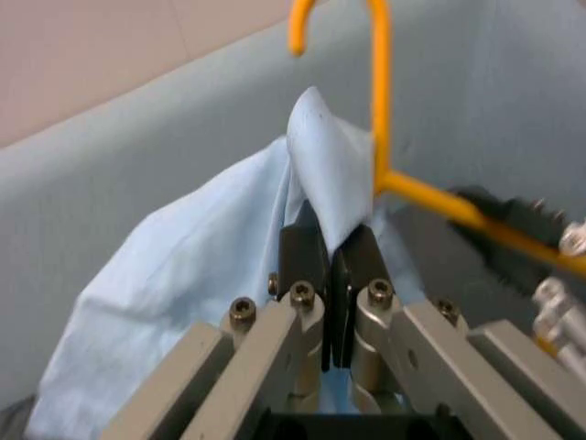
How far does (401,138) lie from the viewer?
0.666m

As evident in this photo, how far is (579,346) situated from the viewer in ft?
0.514

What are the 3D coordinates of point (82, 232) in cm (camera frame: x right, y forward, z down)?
(-39.4, 55.9, 1.6)

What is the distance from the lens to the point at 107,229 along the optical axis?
1.863ft

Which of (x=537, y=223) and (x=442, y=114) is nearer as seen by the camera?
(x=537, y=223)

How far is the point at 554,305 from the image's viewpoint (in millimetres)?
163

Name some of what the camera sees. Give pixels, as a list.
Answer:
- shirt (325,175)

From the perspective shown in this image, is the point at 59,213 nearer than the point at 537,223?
No

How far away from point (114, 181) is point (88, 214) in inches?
2.84

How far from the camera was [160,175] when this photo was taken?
551 mm

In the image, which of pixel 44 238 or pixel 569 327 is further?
pixel 44 238

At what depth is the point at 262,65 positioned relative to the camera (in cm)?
52.6

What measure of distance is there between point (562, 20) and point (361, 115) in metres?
0.347

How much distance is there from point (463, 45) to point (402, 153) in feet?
0.651

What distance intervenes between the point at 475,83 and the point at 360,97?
0.935 ft

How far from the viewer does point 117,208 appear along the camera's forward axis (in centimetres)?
55.6

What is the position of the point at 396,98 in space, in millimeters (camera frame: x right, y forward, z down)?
(219, 611, -190)

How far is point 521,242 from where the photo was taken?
0.181 metres
